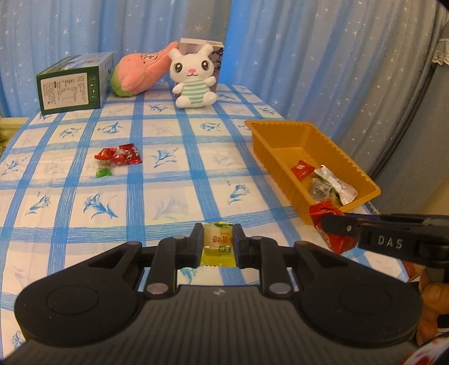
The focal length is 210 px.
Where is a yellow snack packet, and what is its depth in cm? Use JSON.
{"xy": [217, 243], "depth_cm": 13.0}
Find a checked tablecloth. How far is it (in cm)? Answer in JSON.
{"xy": [168, 196], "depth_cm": 34.0}
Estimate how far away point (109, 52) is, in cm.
59.9
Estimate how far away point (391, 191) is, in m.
0.941
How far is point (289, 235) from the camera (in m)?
0.324
